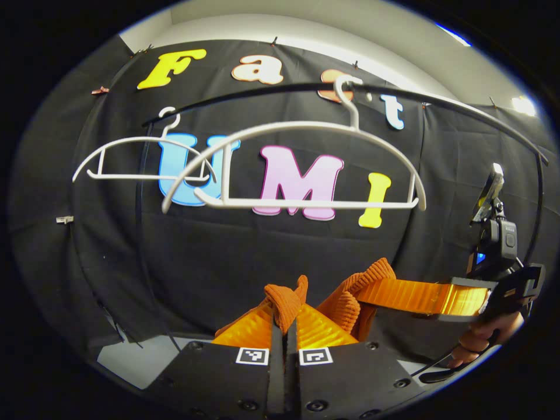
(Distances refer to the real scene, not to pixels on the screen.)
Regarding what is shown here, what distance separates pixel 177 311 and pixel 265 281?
0.49m

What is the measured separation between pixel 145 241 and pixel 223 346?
752 mm

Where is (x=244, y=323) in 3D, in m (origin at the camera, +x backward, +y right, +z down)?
(-0.097, -0.023, 0.082)

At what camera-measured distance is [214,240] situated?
665 mm

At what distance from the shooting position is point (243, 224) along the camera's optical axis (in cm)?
67.9

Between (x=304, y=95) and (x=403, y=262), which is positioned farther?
(x=403, y=262)

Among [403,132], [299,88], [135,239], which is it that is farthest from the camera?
[403,132]

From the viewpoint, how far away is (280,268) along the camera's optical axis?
2.455 ft

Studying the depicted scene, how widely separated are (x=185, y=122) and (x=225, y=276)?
0.73 meters

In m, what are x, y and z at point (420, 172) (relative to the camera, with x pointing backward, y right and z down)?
(-0.882, 0.860, -0.268)

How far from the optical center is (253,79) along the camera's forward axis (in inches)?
24.79

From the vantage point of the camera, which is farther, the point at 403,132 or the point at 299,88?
the point at 403,132

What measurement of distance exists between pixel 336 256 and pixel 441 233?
724 mm

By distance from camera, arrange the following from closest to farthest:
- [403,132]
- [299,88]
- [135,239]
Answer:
[299,88], [135,239], [403,132]

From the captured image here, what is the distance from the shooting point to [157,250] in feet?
2.03

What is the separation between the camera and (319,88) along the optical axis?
19.5 centimetres

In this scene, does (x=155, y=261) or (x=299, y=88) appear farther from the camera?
(x=155, y=261)

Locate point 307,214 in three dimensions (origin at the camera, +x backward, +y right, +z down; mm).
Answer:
(-727, 107, 19)

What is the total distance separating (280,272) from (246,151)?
0.58 metres

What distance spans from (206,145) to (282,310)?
699 mm

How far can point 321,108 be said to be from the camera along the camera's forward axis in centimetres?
72.3

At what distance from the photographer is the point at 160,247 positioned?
621 mm

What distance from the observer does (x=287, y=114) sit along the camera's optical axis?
0.69m
